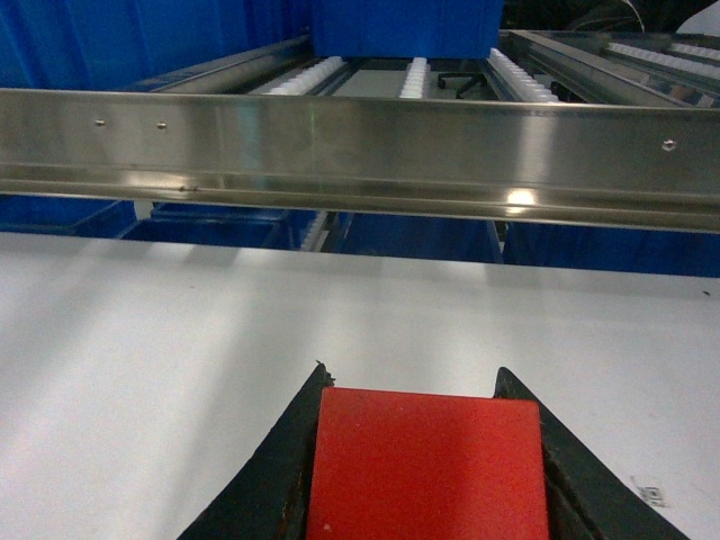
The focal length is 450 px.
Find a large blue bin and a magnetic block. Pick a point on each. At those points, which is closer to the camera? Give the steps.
Large blue bin: at (351, 19), depth ≈ 76.6 cm
Magnetic block: at (413, 466), depth ≈ 6.8 cm
Depths: 6.8 < 76.6
Answer: magnetic block
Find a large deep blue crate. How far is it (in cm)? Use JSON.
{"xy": [564, 248], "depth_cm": 77.6}
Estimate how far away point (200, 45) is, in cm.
59.8
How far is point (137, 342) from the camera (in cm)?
40.7
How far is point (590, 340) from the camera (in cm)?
40.5
